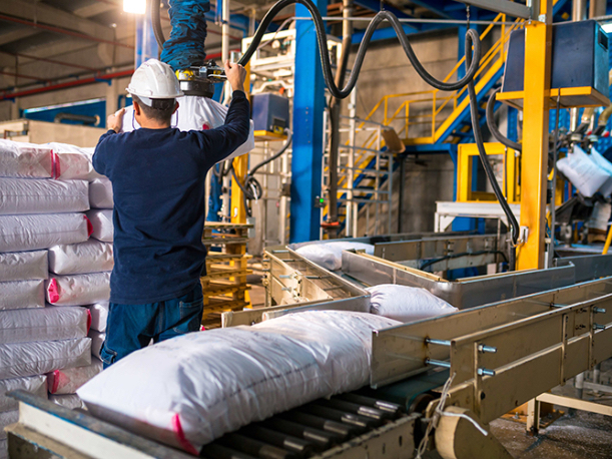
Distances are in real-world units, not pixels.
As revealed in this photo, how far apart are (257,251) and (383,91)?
5138 millimetres

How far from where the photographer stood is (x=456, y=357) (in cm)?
146

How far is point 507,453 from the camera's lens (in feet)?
5.37

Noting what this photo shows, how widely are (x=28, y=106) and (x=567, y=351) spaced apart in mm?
21437

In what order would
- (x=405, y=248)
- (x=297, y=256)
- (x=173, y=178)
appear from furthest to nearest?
(x=405, y=248) > (x=297, y=256) > (x=173, y=178)

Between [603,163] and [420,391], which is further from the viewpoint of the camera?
[603,163]

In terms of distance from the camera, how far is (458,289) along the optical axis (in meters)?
2.71

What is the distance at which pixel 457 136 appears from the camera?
38.1ft

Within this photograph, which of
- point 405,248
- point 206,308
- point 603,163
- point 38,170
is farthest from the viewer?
point 603,163

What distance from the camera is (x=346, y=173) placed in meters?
12.3

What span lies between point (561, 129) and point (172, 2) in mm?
5230

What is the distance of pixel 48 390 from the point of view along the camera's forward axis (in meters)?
2.91

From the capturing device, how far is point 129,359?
135cm

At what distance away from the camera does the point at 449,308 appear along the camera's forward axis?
262 cm

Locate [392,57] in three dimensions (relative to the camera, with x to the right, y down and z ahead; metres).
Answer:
(2.17, -4.32, 13.28)

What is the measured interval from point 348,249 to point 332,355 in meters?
2.36

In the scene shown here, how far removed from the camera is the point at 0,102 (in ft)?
69.0

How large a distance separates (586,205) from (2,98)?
20.7 metres

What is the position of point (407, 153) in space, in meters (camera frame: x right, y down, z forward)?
(2.31, -1.73, 12.07)

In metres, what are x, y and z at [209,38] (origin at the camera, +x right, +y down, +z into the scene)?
(-2.68, -5.31, 14.74)

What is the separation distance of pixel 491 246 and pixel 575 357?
3313 mm

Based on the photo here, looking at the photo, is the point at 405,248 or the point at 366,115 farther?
the point at 366,115
